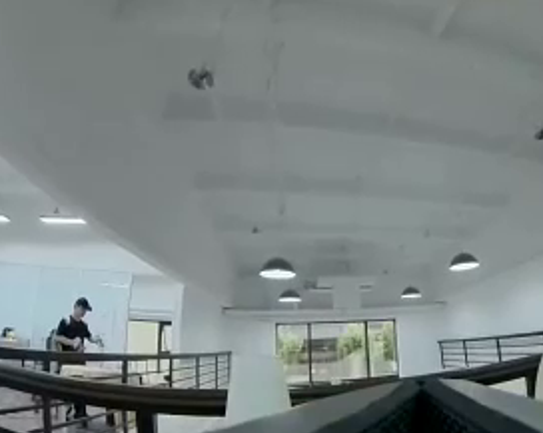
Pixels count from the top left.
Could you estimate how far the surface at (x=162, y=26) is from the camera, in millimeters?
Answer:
2772 mm
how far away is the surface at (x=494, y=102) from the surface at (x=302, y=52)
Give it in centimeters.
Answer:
224.5 cm
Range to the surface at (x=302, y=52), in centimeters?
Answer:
287.7 cm
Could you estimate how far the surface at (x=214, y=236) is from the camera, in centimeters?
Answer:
654.2 cm
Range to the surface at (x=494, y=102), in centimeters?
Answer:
274.2 cm
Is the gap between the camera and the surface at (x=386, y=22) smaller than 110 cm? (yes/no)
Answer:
no
